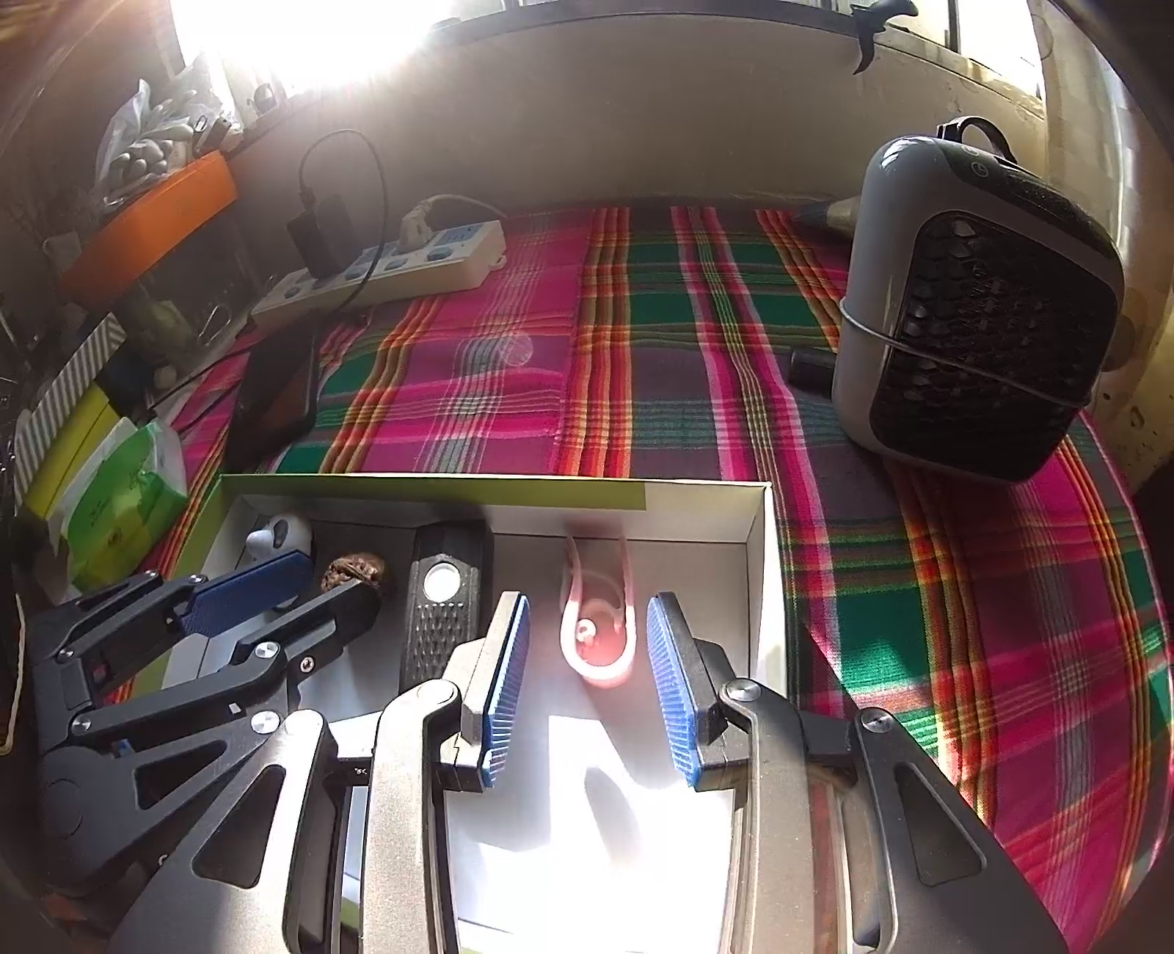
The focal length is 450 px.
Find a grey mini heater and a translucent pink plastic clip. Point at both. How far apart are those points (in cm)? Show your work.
Grey mini heater: at (935, 296), depth ≈ 9.8 cm
Translucent pink plastic clip: at (596, 634), depth ≈ 12.5 cm
Gap in the image plane ≈ 14.6 cm
Depth gap = 12.5 − 9.8 = 2.7 cm
Straight-line distance = √(gap in the image plane² + depth gap²) = √(14.6² + 2.7²) = 14.8 cm
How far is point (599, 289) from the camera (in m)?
0.266
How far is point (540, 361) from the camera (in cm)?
22.7
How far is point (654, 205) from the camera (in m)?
0.345
